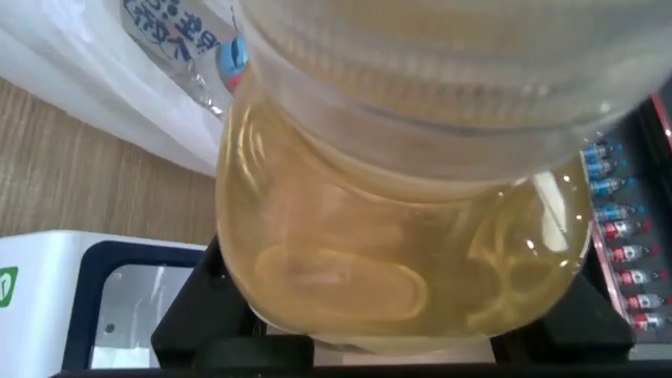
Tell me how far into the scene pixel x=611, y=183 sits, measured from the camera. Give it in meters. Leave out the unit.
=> 0.382
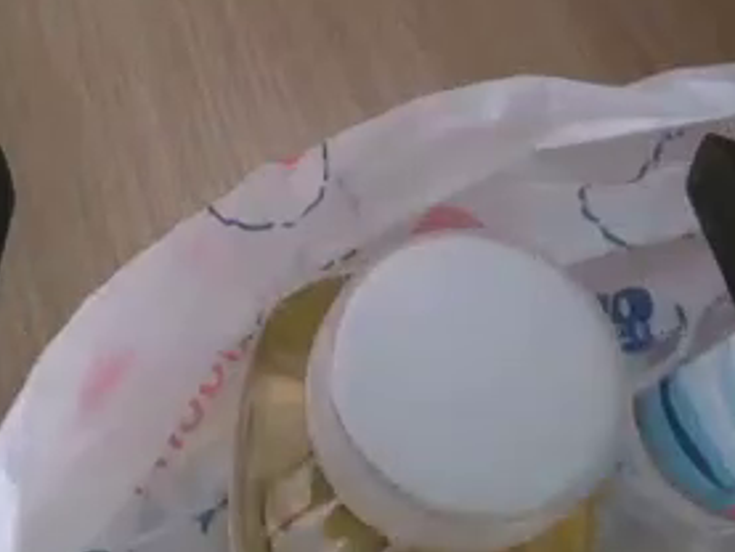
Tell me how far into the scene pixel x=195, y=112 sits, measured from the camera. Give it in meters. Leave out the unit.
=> 0.334
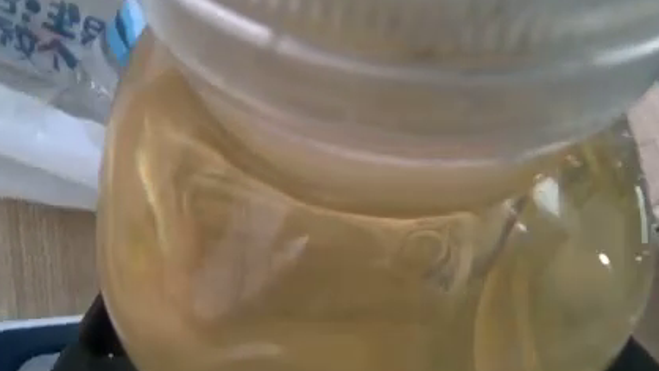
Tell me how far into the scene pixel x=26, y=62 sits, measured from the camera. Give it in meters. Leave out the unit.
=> 0.311
